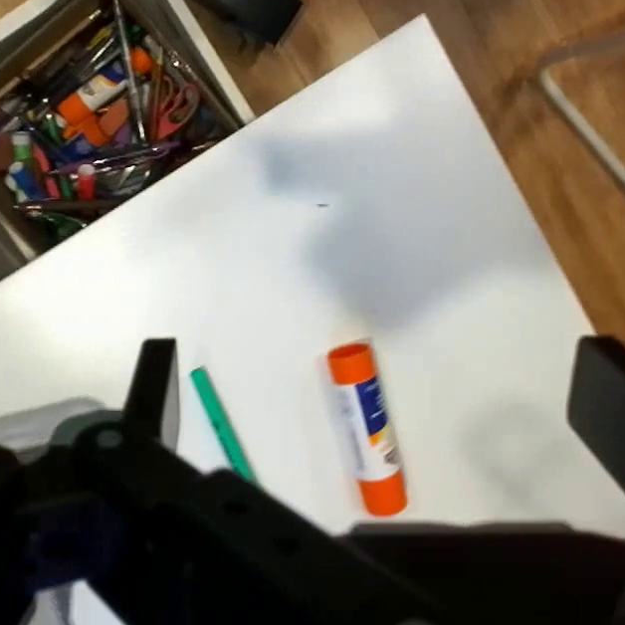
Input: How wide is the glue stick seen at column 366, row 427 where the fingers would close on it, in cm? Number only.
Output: 2.9
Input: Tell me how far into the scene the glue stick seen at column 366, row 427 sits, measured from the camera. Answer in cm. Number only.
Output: 43.0
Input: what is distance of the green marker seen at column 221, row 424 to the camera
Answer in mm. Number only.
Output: 449
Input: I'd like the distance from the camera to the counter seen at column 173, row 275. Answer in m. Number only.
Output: 0.445
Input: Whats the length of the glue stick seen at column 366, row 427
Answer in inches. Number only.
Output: 4.2
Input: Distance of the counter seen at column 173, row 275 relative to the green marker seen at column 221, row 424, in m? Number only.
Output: 0.096
